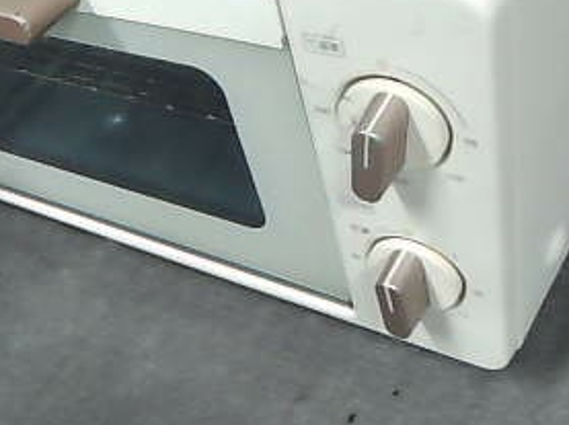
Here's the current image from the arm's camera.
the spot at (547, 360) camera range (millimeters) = 390
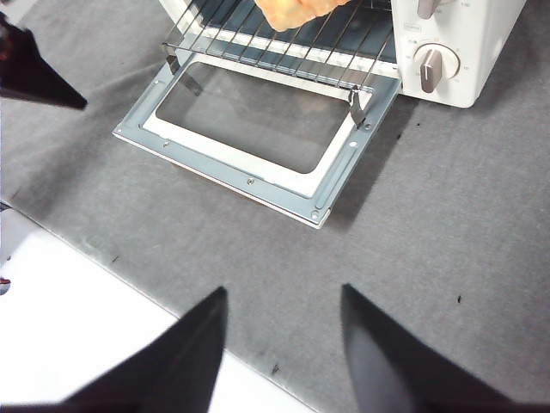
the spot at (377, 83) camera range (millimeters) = 375
